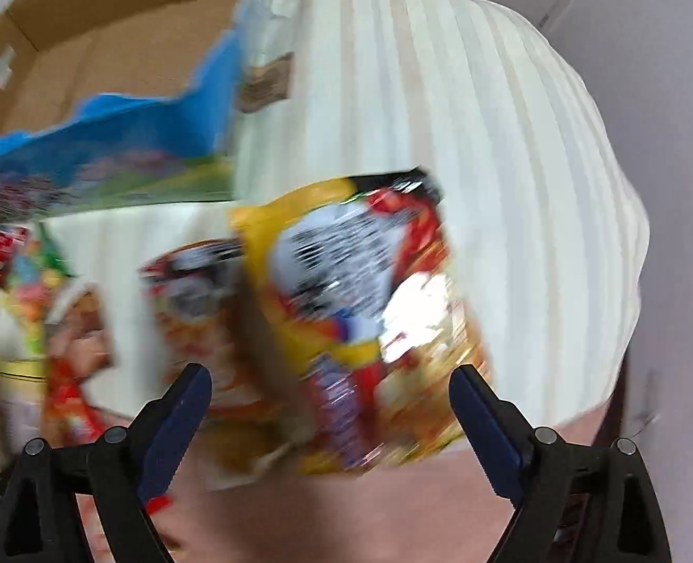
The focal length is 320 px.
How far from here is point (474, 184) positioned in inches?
9.02

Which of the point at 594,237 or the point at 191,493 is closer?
the point at 191,493

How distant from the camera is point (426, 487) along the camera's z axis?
0.642 ft

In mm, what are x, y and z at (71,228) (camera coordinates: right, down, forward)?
(-212, -41, 182)

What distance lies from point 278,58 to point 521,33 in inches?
12.28

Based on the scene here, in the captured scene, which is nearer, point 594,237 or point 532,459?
point 532,459

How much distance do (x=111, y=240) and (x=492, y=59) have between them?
38.7 centimetres

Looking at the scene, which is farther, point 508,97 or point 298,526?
point 508,97

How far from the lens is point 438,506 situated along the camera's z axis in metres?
0.194

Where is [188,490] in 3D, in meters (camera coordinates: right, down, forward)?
(-0.108, 0.148, 0.172)

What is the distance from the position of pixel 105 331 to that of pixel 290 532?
0.642ft

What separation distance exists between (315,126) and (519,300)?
0.659 feet

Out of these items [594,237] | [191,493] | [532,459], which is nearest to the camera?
[532,459]

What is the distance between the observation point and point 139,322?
185 mm

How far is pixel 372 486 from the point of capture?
0.626 feet

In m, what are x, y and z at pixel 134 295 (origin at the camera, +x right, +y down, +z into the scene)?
(-0.143, 0.010, 0.186)

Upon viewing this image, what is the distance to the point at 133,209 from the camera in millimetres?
192

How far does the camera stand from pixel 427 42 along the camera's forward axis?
247mm

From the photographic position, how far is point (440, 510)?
0.636 ft

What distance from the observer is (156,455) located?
0.059 m

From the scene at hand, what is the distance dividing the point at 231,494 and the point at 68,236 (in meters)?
0.228

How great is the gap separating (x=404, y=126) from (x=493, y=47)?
0.600 feet

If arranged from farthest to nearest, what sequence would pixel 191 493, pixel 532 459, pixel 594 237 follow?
pixel 594 237 → pixel 191 493 → pixel 532 459
